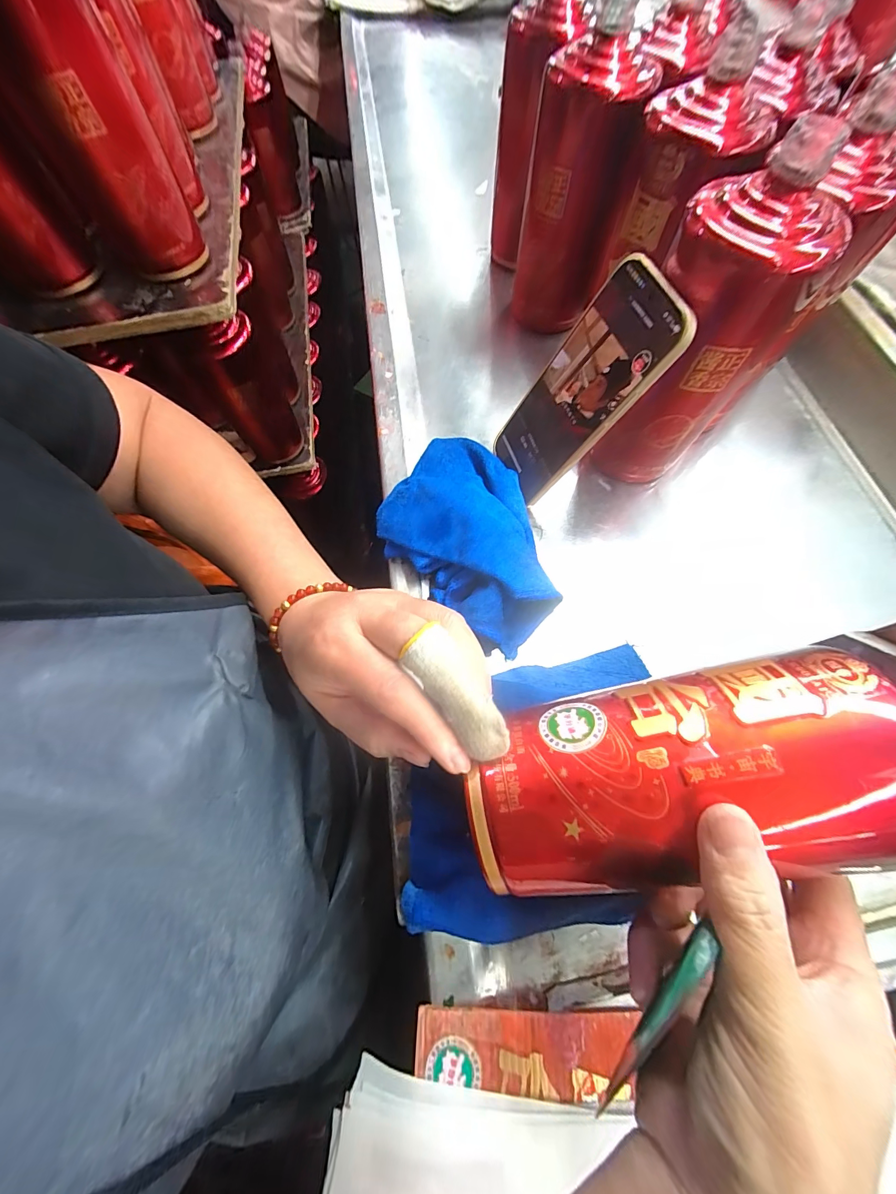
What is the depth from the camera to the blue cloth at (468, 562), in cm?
29.7
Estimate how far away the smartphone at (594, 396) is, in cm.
27.9
